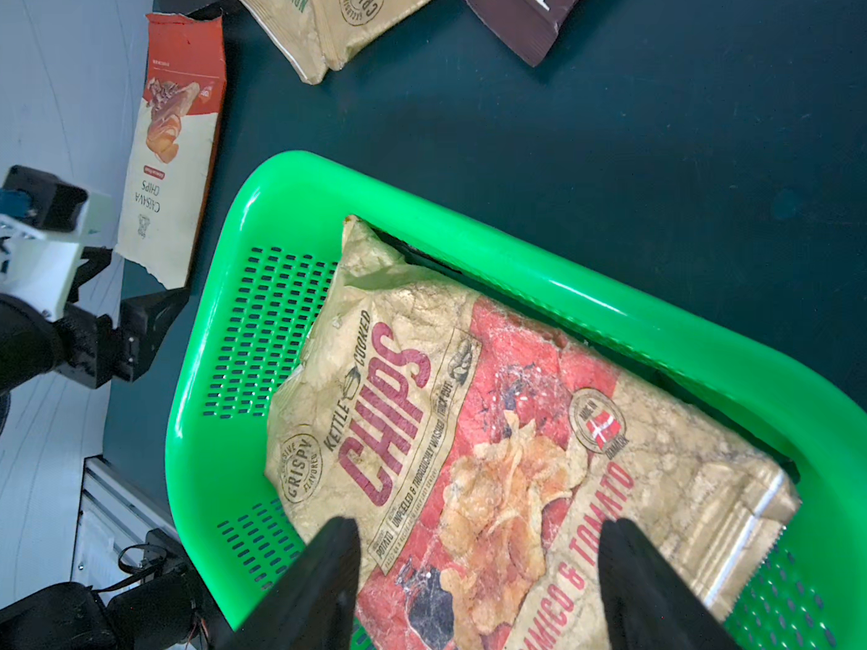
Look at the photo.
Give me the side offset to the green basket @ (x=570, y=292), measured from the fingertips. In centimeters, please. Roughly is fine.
Maybe 4 centimeters to the right.
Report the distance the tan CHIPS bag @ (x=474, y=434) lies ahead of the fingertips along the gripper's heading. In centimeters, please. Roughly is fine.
About 12 centimeters along the axis.
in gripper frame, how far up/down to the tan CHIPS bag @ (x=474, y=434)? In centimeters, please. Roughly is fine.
Move the gripper 8 centimeters down.
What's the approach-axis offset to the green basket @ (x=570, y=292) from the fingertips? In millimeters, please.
I'd say 87 millimeters.
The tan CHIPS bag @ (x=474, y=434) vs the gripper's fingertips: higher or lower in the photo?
The tan CHIPS bag @ (x=474, y=434) is higher in the photo.
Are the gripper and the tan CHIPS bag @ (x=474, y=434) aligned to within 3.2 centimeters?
no
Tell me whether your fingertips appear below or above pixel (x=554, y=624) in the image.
The fingertips appear above pixel (x=554, y=624) in the image.
